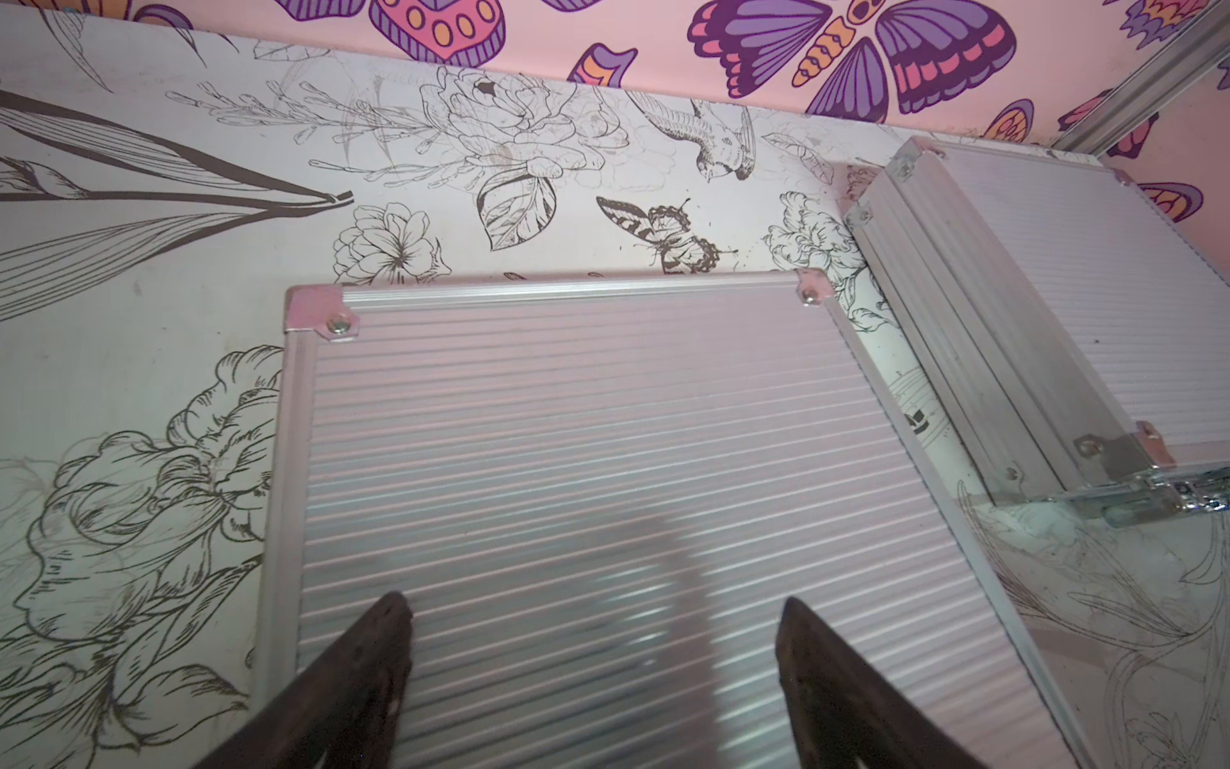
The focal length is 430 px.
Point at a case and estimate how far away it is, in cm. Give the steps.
Position in the image: (604, 463)
Opposite edges: (270, 519), (964, 520)
Apparent size = √((964 − 270)² + (520 − 519)²) = 694 px
Real size ≈ 20.6 cm
Distance from the camera = focal length × real size / apparent size = 430 × 20.6 / 694 = 12.8 cm
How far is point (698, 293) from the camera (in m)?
0.167
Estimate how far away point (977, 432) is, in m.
0.238
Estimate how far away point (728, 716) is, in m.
0.105
